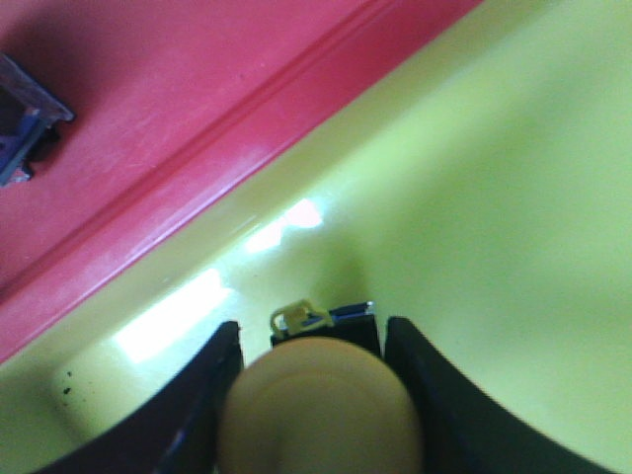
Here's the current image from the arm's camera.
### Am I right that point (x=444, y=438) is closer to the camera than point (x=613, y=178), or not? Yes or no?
Yes

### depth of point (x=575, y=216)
15.9 cm

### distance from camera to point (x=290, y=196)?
16.5 cm

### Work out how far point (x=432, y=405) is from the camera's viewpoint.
8.0 cm

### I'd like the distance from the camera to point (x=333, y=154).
15.7 cm

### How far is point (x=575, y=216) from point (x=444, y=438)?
11.4 cm

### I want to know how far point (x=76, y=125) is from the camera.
16.9 cm

